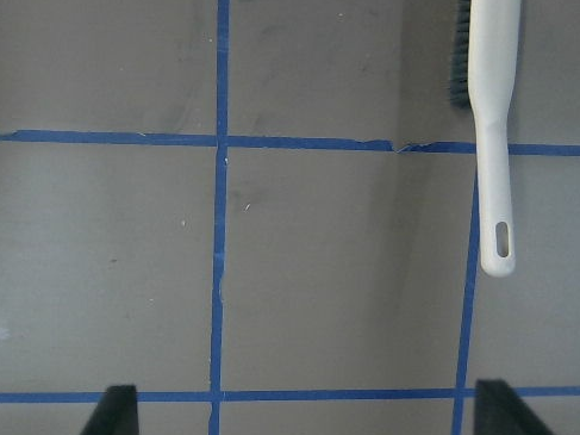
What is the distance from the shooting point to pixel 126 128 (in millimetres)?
468

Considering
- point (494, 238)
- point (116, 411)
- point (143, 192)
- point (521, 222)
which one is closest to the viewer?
point (116, 411)

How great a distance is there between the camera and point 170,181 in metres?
0.482

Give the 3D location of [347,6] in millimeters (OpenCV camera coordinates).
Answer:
(49, -182, 474)

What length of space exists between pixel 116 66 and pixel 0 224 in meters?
0.171

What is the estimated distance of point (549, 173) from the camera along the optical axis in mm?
527

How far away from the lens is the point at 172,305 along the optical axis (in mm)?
504

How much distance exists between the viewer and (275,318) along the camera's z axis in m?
0.519

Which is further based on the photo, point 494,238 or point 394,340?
point 394,340

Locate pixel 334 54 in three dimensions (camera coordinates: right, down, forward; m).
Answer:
(0.038, -0.142, 0.480)

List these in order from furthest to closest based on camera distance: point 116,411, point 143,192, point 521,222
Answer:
point 521,222
point 143,192
point 116,411

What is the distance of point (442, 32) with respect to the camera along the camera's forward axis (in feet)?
1.605

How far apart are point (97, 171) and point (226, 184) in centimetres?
11.3

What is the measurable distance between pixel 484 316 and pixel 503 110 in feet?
0.673

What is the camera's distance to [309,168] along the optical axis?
497 mm

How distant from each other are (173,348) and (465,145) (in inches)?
12.84

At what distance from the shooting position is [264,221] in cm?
50.0

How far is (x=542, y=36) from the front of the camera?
501 millimetres

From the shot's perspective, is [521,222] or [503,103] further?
[521,222]

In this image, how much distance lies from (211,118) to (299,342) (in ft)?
0.734

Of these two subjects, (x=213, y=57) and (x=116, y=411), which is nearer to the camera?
(x=116, y=411)

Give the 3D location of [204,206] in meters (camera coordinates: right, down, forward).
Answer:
(-0.077, -0.010, 0.490)

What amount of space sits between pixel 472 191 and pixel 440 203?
32 mm
